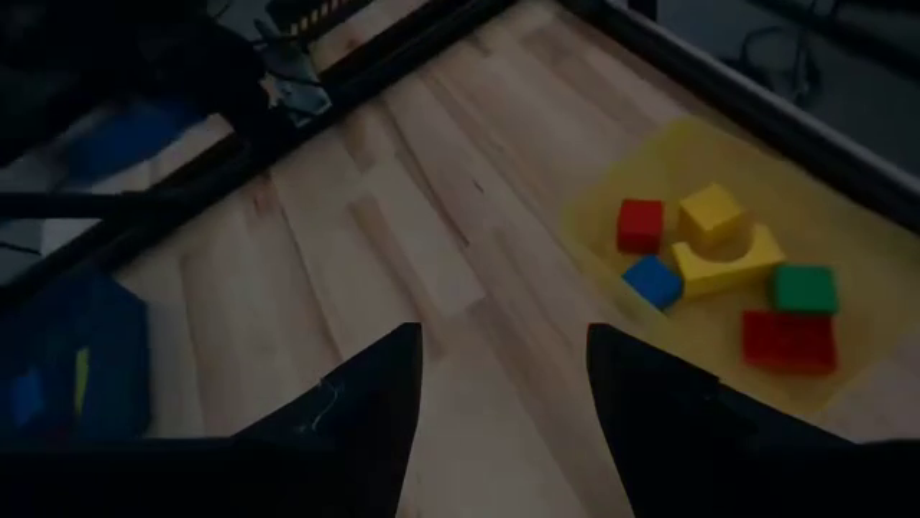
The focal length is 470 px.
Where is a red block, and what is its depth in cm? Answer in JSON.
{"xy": [787, 338], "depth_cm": 28.3}
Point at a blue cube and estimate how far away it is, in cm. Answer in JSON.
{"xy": [650, 278], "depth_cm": 32.0}
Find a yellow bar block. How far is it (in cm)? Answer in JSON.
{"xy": [710, 215], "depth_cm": 32.6}
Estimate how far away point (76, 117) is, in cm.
74.2
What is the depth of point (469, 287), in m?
0.40
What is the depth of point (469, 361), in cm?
36.5
